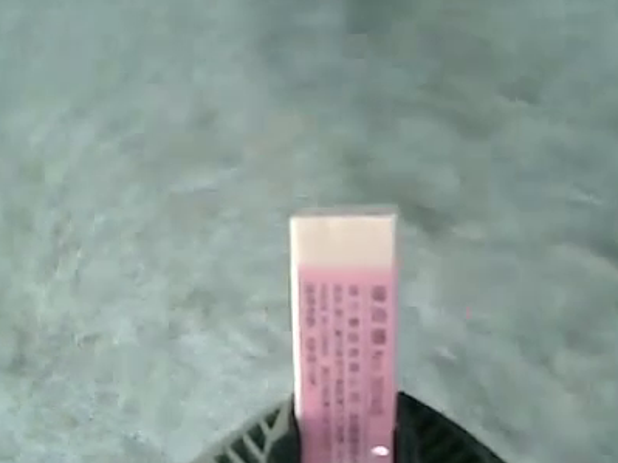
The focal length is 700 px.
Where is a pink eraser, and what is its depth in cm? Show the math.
Location: (343, 363)
Opposite edges: (295, 393), (397, 390)
Span in the image = √((397 − 295)² + (393 − 390)²) = 102 px
Physical span ≈ 1.8 cm
Depth = focal length × physical span / span in the image = 700 × 1.8 / 102 = 12.4 cm
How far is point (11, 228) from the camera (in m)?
0.229
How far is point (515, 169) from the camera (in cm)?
20.5
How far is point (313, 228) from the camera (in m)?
0.111
